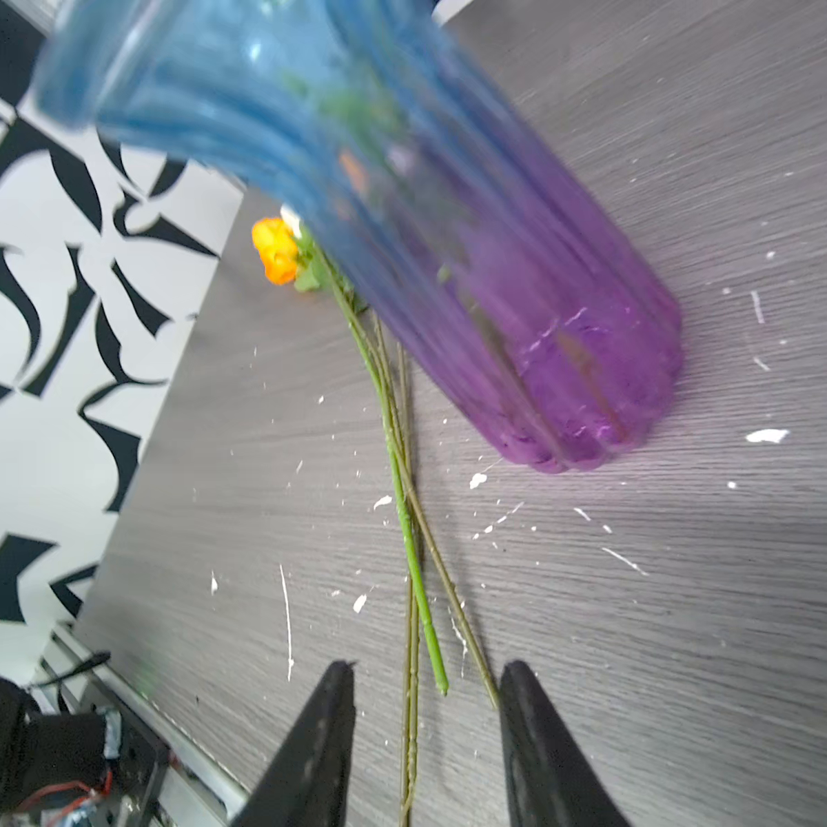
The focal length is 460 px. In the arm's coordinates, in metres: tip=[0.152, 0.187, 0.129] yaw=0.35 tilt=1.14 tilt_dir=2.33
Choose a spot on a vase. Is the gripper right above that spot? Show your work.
Vase: at (328, 98)
Going straight down, the gripper lands at: (641, 688)
Error right in the image ≈ 0.017 m (as if seen from straight overhead; perspective puts the point's pixel left of the landing spot)
Error up in the image ≈ 0.107 m
Image right, in the arm's axes = (cos(yaw), sin(yaw)) = (cos(0.35), sin(0.35)) = (0.939, 0.343)
Image up, in the arm's axes = (-sin(yaw), cos(yaw)) = (-0.343, 0.939)
Move = error right × image right + error up × image up = 0.017 × (0.939, 0.343) + 0.107 × (-0.343, 0.939) = (-0.021, 0.106) m
New position = tip + move = (0.152, 0.187) + (-0.021, 0.106) = (0.131, 0.293) m
Distance to move = √((-0.021)² + 0.106²) = 0.108 m
Lined up (within 0.02 m)? 0.108 ≥ 0.02, so no
